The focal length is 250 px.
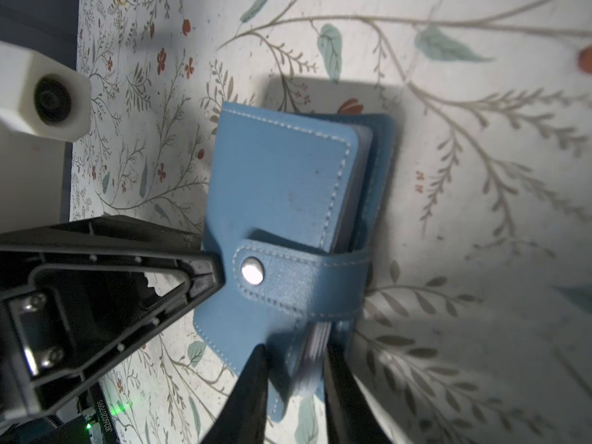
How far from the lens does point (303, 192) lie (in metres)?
0.079

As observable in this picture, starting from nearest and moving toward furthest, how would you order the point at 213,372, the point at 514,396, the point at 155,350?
the point at 514,396 → the point at 213,372 → the point at 155,350

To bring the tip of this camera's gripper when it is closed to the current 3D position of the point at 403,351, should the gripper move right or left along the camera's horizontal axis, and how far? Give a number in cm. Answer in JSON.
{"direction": "right", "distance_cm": 3.7}

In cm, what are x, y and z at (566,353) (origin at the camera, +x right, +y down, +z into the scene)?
(6.5, 3.0, 6.0)

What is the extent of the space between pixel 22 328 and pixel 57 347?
1.4 centimetres

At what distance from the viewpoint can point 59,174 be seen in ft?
0.430

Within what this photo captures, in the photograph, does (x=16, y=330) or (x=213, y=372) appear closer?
(x=16, y=330)

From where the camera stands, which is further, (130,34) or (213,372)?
(130,34)

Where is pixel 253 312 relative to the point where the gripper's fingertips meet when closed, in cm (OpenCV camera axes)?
(-1.6, -1.6, 0.2)

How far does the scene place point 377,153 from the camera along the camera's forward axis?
0.079 m

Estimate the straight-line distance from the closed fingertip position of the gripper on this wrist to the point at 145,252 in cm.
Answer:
7.2

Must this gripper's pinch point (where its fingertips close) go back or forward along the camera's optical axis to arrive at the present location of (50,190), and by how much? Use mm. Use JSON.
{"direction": "forward", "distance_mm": 33}

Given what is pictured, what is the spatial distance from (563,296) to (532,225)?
0.055 feet

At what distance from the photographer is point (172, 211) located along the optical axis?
7.34 inches

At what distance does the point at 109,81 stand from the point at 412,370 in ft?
1.163

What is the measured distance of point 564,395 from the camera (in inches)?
2.39

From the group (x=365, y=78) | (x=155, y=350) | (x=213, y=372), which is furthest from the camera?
(x=155, y=350)

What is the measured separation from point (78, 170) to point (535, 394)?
1.633ft

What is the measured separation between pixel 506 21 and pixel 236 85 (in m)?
0.114

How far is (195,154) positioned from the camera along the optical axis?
163 mm

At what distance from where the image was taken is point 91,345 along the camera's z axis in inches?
4.24

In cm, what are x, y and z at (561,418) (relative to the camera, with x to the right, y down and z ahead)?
(6.5, 4.5, 6.1)

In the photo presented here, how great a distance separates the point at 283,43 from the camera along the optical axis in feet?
0.367

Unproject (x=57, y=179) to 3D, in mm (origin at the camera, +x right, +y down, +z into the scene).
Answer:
(-124, -21, 130)

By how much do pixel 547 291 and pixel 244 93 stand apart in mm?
138

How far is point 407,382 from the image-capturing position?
0.277ft
